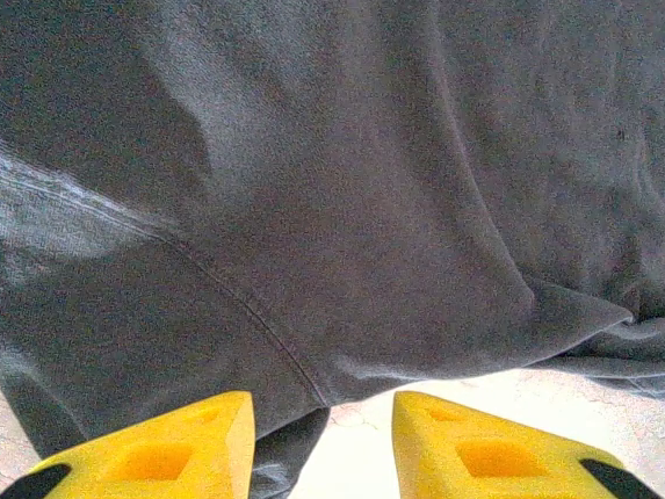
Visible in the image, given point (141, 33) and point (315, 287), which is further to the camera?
point (315, 287)

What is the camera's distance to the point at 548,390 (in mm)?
317

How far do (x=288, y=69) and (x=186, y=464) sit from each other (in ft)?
0.479

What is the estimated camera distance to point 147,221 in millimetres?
166

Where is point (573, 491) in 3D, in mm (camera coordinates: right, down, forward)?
(30, 30, 58)

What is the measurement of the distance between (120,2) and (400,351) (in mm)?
177

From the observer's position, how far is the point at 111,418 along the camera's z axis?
6.84 inches

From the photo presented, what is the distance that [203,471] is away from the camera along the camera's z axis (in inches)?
2.40

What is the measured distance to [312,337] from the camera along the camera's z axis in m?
0.199

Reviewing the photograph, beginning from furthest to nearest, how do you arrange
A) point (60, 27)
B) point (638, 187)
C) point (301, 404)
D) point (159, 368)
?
point (638, 187), point (301, 404), point (159, 368), point (60, 27)

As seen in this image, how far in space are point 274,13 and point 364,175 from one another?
2.88 inches

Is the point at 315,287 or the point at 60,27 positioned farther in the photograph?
the point at 315,287

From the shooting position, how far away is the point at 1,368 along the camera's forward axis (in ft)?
0.524

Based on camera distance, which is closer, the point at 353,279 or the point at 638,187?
the point at 353,279

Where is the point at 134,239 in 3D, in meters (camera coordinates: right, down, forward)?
(-0.073, -0.004, 0.166)

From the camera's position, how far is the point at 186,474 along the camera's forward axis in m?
0.061

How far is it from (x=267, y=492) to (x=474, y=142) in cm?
19.5

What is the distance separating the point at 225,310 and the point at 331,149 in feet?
0.261

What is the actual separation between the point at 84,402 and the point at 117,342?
25 mm

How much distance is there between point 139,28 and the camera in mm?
147

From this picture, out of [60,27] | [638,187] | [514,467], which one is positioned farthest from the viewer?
[638,187]

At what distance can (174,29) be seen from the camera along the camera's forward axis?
0.151m

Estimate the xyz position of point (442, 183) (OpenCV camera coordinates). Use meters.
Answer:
(0.051, -0.031, 0.214)
